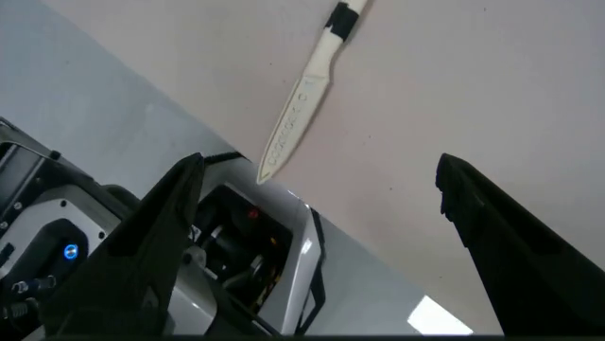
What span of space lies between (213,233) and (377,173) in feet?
3.109

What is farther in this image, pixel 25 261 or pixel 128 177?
pixel 128 177

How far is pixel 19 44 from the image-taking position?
1375 mm

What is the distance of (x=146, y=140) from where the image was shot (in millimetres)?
1226

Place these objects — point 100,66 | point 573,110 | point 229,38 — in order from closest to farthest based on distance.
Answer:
point 573,110
point 229,38
point 100,66

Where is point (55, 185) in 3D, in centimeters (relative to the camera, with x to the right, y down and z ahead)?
(-28.6, 1.7, 35.5)

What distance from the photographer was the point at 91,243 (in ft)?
1.090

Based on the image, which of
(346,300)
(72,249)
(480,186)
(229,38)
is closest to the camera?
(480,186)

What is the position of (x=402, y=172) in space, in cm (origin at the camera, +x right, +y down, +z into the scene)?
(8.3, 0.2, 25.1)

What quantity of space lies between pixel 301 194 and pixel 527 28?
221 mm

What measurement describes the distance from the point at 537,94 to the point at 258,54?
22.8cm

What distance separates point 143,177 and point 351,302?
937mm

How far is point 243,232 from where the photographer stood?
102.9 cm

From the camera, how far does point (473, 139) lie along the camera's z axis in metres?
0.240

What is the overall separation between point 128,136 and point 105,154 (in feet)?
0.488

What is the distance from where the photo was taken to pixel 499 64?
0.778 ft

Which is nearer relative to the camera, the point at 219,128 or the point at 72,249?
the point at 219,128

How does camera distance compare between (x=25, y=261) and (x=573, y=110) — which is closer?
(x=573, y=110)

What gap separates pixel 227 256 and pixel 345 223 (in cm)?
85.1

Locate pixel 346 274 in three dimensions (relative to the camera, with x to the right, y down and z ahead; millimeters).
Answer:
(152, 343, 1021)

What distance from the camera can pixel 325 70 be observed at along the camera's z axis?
26.1 cm

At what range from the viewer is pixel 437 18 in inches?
9.70

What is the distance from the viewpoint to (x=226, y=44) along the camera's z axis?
0.927 feet
